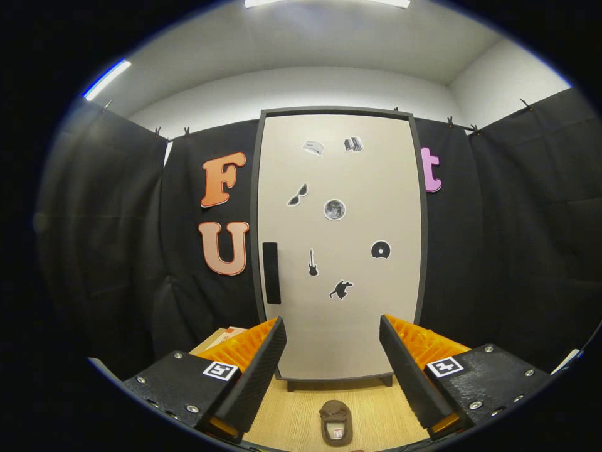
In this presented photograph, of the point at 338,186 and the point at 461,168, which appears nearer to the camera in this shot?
the point at 338,186

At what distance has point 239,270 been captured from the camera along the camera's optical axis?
38.52 inches

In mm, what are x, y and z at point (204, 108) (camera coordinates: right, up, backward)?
(-721, 945, -1109)

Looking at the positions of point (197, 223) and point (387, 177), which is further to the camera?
point (197, 223)

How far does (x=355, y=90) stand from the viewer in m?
1.073

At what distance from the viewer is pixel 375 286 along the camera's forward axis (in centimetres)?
39.3

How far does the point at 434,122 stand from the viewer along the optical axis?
945 mm

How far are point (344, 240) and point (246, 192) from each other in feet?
2.350

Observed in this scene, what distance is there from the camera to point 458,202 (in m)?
0.936

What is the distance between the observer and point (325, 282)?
1.331ft

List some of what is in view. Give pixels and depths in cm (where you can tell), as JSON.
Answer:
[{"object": "light wooden floor board", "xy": [293, 414]}, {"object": "dark vertical handle", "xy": [271, 272], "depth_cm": 40.3}, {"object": "shoe cabinet", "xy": [340, 245], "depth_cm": 40.3}, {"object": "cardboard box", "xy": [223, 335]}, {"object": "brown shoe", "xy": [335, 421]}]

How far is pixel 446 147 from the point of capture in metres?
0.952

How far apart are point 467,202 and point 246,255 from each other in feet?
4.244

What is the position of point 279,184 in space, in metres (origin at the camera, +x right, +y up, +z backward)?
(-0.046, 0.097, -0.416)

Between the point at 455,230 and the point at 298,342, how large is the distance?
3.530ft

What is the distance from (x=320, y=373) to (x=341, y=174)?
0.579 m

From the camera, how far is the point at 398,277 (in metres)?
0.386
